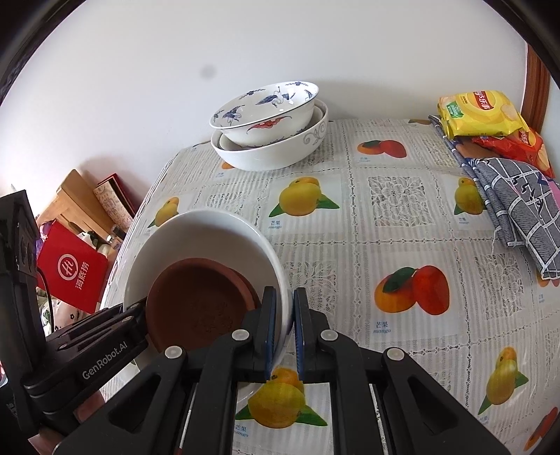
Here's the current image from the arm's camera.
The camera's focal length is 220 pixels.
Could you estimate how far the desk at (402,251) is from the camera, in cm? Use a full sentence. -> The desk at (402,251) is at a depth of 20.9cm.
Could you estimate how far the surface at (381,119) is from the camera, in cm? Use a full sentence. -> The surface at (381,119) is at a depth of 36.1cm.
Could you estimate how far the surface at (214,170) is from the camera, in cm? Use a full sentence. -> The surface at (214,170) is at a depth of 37.8cm.
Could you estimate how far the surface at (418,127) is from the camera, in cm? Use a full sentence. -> The surface at (418,127) is at a depth of 32.4cm.
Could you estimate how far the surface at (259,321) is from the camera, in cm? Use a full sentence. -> The surface at (259,321) is at a depth of 8.6cm.
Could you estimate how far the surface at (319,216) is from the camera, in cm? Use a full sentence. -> The surface at (319,216) is at a depth of 26.1cm.
